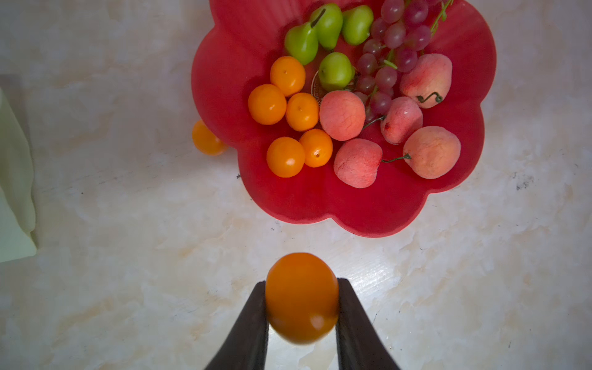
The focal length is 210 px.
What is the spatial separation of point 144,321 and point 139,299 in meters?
0.02

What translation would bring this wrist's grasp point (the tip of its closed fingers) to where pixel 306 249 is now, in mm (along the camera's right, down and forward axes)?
(9, 19, 119)

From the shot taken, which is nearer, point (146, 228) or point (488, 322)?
point (146, 228)

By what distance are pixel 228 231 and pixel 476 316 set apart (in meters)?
0.29

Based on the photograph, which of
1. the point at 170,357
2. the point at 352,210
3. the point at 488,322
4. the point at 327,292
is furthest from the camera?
the point at 488,322

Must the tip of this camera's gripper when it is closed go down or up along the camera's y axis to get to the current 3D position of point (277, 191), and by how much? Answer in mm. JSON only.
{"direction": "up", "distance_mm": 40}

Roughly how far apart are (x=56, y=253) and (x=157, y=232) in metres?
0.09

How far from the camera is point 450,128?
0.19 meters

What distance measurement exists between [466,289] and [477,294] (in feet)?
0.05

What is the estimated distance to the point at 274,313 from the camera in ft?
0.26

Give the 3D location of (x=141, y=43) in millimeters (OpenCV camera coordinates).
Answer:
(-148, -116, 192)

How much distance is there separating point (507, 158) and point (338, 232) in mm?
219

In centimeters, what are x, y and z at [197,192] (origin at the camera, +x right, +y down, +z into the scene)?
(-9.8, 1.4, 19.9)

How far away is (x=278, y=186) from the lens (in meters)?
0.17

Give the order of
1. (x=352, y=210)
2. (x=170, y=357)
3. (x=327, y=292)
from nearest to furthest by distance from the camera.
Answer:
(x=327, y=292), (x=352, y=210), (x=170, y=357)

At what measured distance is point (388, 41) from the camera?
0.18 metres

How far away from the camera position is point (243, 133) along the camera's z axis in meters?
0.16

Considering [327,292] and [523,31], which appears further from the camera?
[523,31]

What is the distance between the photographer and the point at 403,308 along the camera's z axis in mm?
226

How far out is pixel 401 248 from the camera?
0.742ft

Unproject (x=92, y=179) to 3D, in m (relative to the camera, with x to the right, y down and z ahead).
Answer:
(-0.188, 0.003, 0.187)

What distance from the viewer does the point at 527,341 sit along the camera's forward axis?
24.7cm

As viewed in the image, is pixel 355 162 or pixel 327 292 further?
pixel 355 162

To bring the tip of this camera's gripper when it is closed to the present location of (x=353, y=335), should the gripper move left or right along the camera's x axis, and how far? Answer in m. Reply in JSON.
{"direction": "right", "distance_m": 0.017}

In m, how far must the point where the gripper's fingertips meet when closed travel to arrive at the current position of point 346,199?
0.10

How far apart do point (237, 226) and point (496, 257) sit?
297 mm

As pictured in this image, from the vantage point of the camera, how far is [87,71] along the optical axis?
0.19 meters
